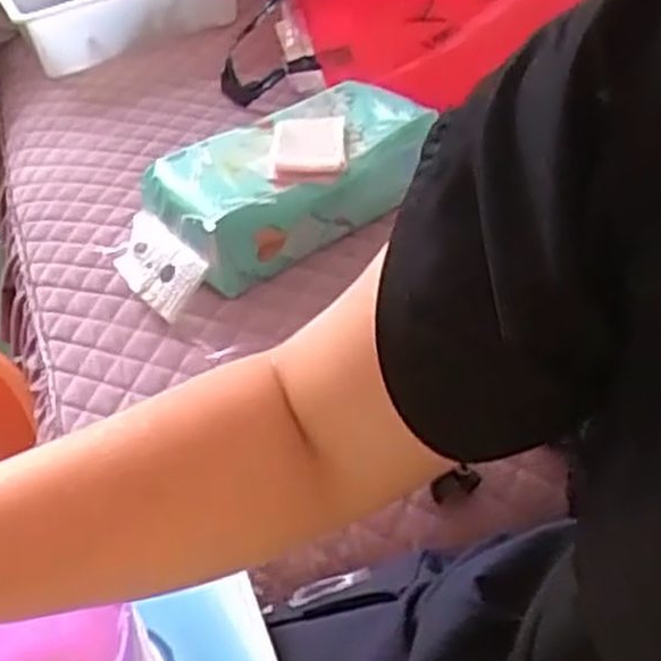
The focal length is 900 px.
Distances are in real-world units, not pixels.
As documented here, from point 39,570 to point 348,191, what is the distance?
1.804 ft

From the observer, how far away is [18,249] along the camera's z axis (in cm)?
96.5

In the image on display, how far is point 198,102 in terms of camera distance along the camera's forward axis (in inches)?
43.41

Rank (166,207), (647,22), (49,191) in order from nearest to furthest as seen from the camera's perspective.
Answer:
(647,22) → (166,207) → (49,191)

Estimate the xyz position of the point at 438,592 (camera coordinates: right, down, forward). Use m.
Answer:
(0.059, 0.144, 0.538)

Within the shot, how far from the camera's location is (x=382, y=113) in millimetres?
913

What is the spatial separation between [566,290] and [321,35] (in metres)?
0.907

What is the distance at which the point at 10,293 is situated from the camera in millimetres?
964

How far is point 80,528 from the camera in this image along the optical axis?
14.82 inches

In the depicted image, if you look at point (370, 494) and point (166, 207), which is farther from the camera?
point (166, 207)

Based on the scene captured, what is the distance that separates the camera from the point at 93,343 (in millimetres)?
816

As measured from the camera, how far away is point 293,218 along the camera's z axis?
0.824 metres

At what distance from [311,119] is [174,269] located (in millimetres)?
230

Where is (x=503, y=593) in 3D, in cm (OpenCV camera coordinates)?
(8.9, 13.6, 51.1)

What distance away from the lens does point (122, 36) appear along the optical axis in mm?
1217

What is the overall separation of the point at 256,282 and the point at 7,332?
34.1 centimetres

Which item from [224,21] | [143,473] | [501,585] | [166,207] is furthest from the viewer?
[224,21]

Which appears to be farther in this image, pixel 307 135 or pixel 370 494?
pixel 307 135

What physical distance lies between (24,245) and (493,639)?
66.9 cm

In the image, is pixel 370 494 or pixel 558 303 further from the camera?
pixel 370 494

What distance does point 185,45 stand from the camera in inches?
49.16

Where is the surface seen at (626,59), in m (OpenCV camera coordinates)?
(0.086, -0.079, 0.268)

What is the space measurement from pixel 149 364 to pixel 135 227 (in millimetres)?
162
